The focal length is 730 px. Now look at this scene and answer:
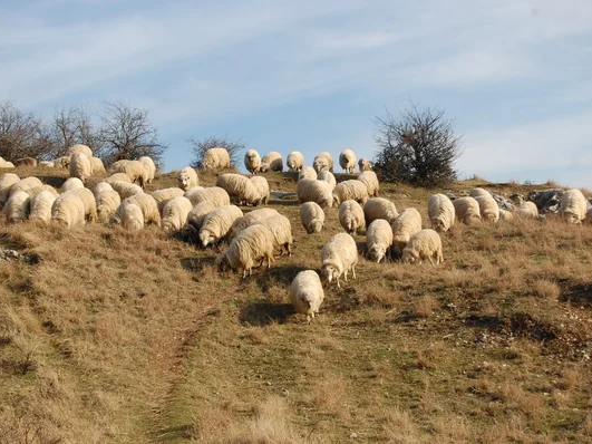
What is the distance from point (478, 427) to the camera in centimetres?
1083

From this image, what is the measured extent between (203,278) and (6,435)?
31.1ft

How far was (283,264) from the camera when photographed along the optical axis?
19.0 meters

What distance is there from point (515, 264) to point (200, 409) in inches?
390

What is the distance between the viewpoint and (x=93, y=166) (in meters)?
30.0

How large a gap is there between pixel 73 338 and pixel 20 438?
17.4ft

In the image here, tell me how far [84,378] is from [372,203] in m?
12.8

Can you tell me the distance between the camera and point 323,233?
22.4 meters

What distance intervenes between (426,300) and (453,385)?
3.70 metres

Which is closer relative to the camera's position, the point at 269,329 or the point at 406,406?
the point at 406,406

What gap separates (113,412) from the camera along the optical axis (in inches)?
457

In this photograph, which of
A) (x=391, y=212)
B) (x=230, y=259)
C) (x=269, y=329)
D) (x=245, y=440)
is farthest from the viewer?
(x=391, y=212)

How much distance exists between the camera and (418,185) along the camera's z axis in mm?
34084

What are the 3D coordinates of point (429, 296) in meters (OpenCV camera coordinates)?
(3.03, 1.68, 16.51)

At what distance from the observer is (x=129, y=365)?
13718 mm

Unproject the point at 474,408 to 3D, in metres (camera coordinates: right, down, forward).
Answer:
(2.84, 2.97, 11.58)

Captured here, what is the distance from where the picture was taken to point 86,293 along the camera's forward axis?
16.6 metres

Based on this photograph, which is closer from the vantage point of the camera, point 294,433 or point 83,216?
point 294,433

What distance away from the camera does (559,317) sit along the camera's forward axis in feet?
47.9

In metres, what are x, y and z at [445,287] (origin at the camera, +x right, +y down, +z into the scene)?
(3.47, 1.52, 16.95)

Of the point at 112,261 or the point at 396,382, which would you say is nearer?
the point at 396,382

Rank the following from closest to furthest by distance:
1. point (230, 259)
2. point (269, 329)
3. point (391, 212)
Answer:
1. point (269, 329)
2. point (230, 259)
3. point (391, 212)

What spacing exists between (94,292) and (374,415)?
799cm
